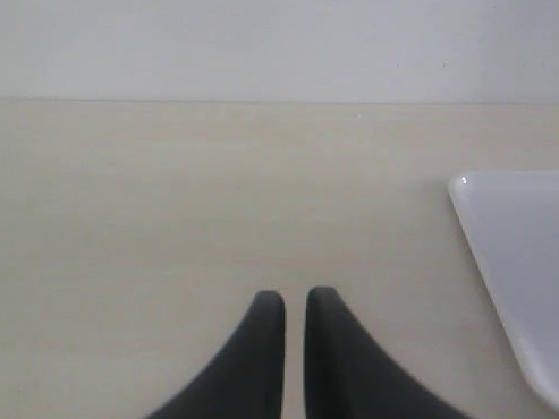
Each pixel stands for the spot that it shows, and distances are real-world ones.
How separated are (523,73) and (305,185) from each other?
0.323m

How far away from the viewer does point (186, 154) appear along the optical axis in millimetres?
585

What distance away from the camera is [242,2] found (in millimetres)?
626

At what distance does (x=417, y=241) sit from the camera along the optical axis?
0.449 m

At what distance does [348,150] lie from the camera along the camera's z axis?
586 millimetres

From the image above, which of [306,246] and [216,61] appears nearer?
[306,246]

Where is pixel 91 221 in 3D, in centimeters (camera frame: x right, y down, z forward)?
(-16.2, 1.0, 48.7)

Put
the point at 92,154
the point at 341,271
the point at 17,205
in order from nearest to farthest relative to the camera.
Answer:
the point at 341,271 < the point at 17,205 < the point at 92,154

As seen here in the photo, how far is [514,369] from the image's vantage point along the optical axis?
0.341 m

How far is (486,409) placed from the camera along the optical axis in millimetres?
319

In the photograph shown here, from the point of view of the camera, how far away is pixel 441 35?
2.076 feet

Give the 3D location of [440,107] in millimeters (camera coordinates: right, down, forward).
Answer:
(196, -125, 676)

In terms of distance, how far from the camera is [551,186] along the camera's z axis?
1.665 ft

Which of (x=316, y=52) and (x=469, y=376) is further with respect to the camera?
(x=316, y=52)

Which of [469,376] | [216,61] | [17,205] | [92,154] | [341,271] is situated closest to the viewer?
[469,376]

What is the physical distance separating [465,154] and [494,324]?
24.3cm

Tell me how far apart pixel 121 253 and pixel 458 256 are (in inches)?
10.43

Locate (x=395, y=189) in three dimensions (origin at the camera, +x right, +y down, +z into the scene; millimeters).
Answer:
(108, -19, 517)

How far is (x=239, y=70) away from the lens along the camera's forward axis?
26.64 inches

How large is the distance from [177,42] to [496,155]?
1.250 ft

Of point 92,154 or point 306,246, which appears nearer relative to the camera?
point 306,246

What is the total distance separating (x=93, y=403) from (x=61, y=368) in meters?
0.037

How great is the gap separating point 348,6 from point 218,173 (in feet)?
0.804
